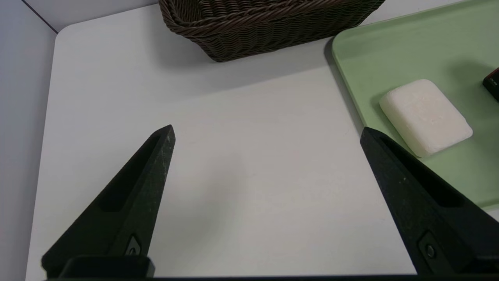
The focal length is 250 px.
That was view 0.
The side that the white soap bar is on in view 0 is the right.
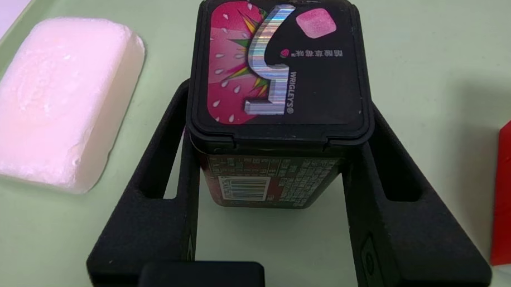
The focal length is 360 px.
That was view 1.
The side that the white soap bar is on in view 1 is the left.
